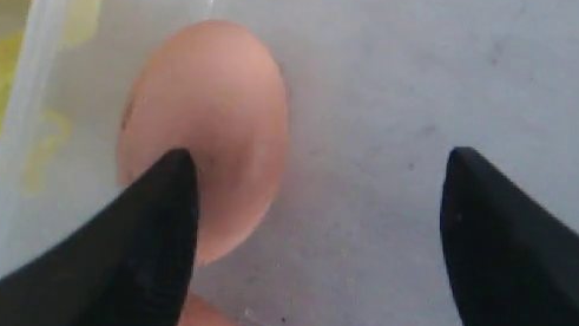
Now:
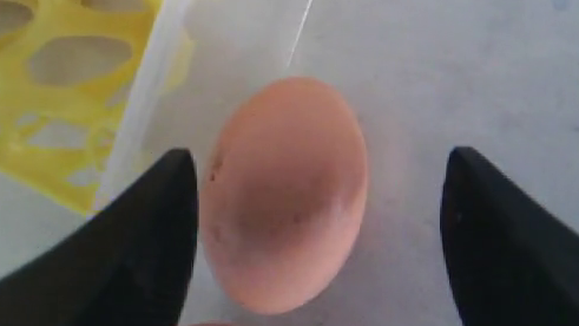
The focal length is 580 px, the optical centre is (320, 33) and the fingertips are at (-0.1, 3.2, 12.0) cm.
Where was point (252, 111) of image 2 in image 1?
[164, 57]
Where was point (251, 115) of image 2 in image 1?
[163, 61]
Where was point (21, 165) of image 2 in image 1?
out of view
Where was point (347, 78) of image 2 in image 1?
[267, 23]
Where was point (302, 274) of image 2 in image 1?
[225, 222]
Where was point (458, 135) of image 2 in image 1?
[380, 76]
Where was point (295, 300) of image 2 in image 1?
[220, 248]
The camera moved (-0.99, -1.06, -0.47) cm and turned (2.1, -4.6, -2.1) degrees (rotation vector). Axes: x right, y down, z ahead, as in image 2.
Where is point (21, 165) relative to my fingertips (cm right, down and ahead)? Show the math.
Same point in image 1: out of view, so can't triangulate
Depth ≈ 16.3 cm
Right of the camera = (x - centre x) * depth / focal length = (21 - 320) * 16.3 / 580 = -8.4 cm
Down from the camera = (y - centre y) * depth / focal length = (165 - 33) * 16.3 / 580 = 3.7 cm
Offset = (right, down, depth) - fingertips = (-8.4, 3.7, 16.3) - (-0.1, 3.2, 12.0) = (-8.3, 0.5, 4.3) cm
Between the fingers? no
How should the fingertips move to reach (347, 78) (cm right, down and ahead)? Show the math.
Same point in image 1: (267, 23)
Lens distortion: small
Corrected for the turn = (267, 23) rotated by (-2.1, 4.6, 2.1) degrees = (314, 43)
Parallax in y = 43 - 78 = -35 px
Pixels from centre = 43 - 33 = 10 px
Depth = (focal length * move down - pixels from centre * move ahead) / parallax = (580 * (-1.06) - 10 * (-0.47)) / (-35) = (-614.8 - (-4.7)) / (-35) = -610.1 / (-35) = 17.4 cm
Right of the camera = (x - centre x) * depth / focal length = (347 - 320) * 17.4 / 580 = 0.8 cm
Down from the camera = (y - centre y) * depth / focal length = (78 - 33) * 17.4 / 580 = 1.3 cm
Offset = (right, down, depth) - fingertips = (0.8, 1.3, 17.4) - (-0.1, 3.2, 12.0) = (0.9, -1.9, 5.4) cm
Between the fingers? no
